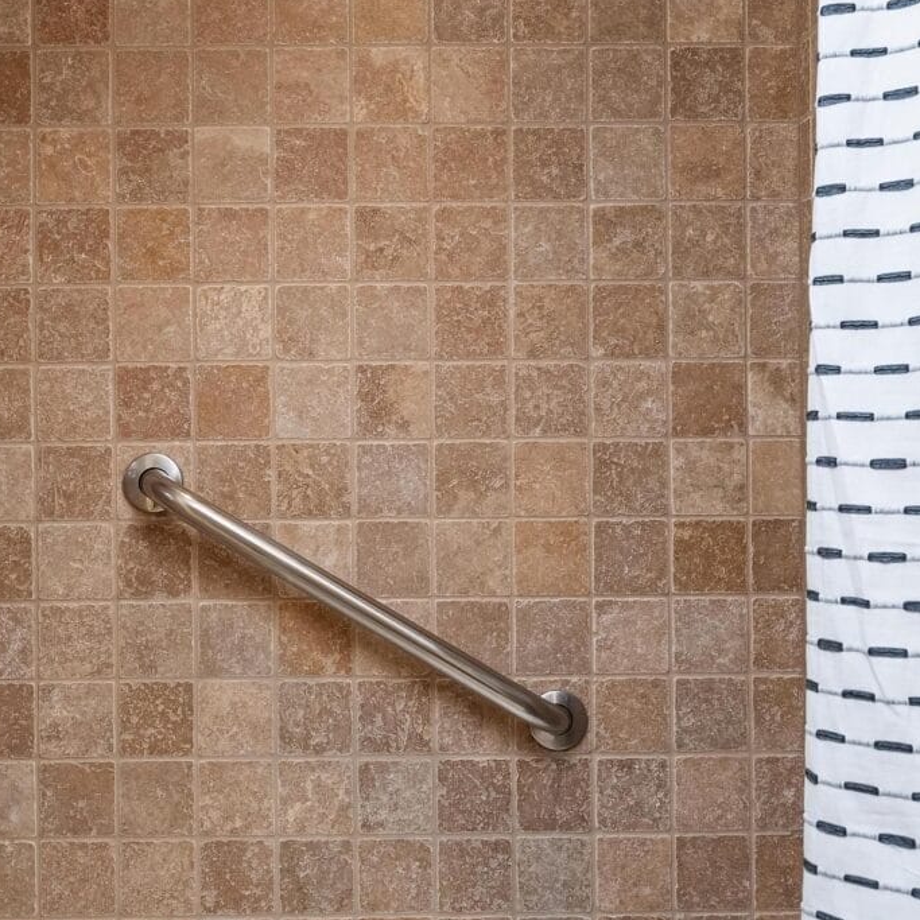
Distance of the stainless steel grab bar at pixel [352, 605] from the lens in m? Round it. ~1.9m
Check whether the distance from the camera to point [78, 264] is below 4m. Yes
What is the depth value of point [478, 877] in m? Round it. ~2.0m
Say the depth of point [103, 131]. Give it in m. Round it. ~2.0m
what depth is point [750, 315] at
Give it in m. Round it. ~2.0m
